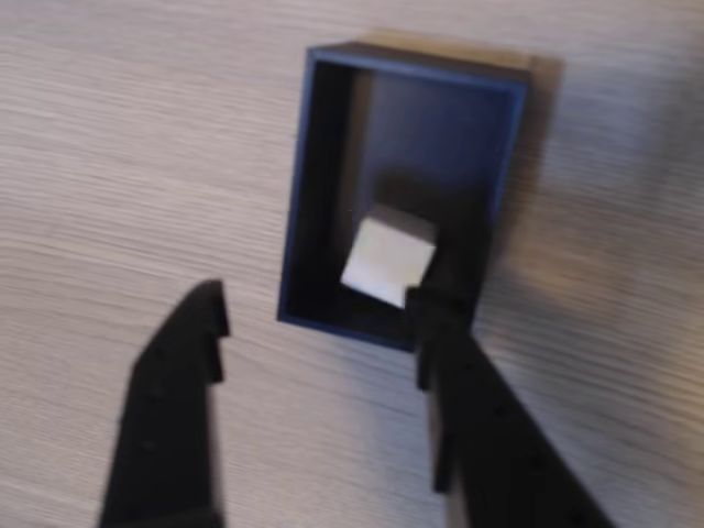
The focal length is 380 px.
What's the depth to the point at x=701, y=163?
Looks like 10.8 cm.
